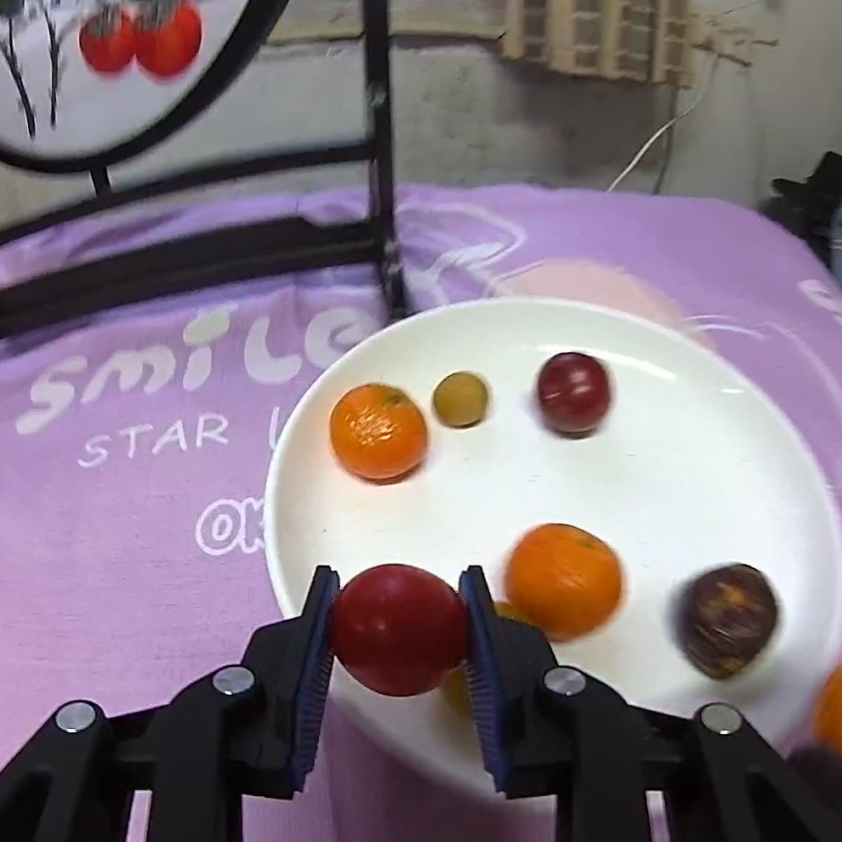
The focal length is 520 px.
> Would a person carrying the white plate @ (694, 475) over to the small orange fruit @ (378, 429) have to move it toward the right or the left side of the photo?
Left
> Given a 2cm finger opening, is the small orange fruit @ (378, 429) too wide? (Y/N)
Y
